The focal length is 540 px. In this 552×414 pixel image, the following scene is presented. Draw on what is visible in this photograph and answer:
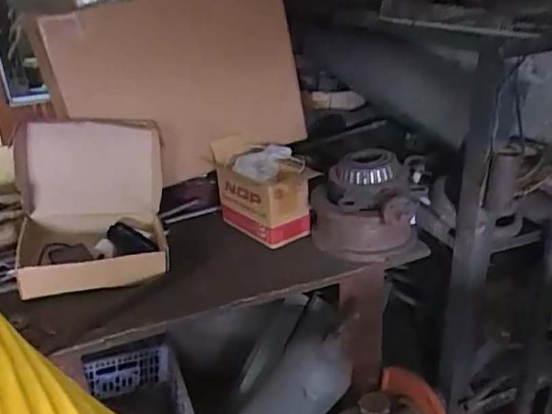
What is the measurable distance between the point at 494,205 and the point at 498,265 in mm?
205

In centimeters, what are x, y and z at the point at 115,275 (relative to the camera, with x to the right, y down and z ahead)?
(-30.4, 12.9, 102.9)

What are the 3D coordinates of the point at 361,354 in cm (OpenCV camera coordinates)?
(19.0, 32.9, 121.0)

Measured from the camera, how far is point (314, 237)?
3.835 feet

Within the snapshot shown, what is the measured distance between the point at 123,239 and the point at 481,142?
773 mm

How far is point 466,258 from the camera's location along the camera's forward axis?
3.616ft

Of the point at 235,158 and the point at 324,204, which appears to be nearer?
the point at 324,204

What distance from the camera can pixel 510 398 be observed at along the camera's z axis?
130.8 centimetres

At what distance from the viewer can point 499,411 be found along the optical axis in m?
1.333

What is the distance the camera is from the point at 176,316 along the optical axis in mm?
946

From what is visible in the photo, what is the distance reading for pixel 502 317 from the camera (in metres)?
1.248

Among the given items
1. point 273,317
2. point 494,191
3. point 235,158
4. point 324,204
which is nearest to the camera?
point 494,191

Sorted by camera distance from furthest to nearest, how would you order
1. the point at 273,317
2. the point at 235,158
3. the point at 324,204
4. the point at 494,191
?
the point at 273,317 → the point at 235,158 → the point at 324,204 → the point at 494,191

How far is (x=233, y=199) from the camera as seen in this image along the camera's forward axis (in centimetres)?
122.4

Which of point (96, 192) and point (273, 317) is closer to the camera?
point (96, 192)

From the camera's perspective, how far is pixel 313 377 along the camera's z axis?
3.808ft

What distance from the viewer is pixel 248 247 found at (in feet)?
3.832

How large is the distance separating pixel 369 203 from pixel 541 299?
0.457m

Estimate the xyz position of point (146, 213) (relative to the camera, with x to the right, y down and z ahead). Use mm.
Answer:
(-282, 14, 1189)

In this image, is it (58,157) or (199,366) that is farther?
(199,366)

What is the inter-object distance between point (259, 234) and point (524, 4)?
27.11 inches

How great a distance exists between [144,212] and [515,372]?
93.6cm

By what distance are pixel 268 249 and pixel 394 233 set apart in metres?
0.264
